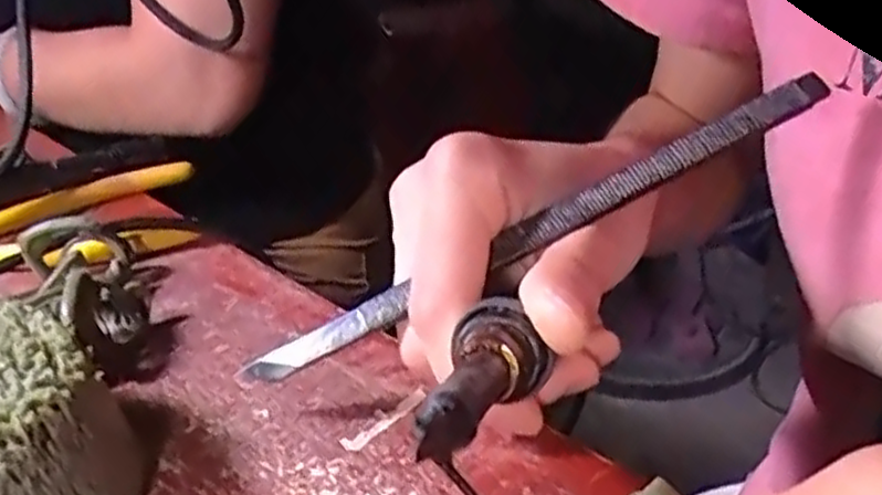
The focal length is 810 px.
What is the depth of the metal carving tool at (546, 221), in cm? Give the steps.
Opposite edges: (252, 379), (823, 85)
True size parallel to the image plane ≈ 16.5 cm
Apparent size = sqrt((823 - 252)^2 + (379 - 85)^2) = 642 px
Depth = focal length * true size / apparent size = 810 * 16.5 / 642 = 20.8 cm
